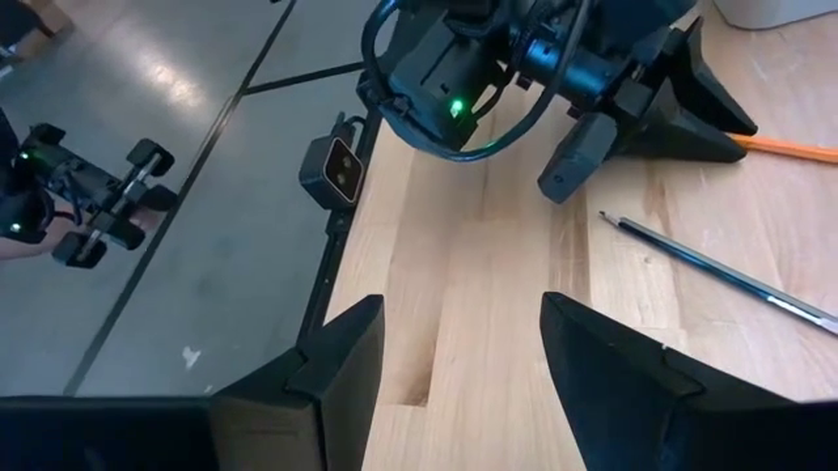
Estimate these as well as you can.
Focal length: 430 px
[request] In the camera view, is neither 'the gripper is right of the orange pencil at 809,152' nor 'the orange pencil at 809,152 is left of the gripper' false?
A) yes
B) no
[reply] B
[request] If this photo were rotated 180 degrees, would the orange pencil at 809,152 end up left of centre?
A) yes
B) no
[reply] A
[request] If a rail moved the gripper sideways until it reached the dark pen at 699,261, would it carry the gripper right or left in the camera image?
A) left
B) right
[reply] B
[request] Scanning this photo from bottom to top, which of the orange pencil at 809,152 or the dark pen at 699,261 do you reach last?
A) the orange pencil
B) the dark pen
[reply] A
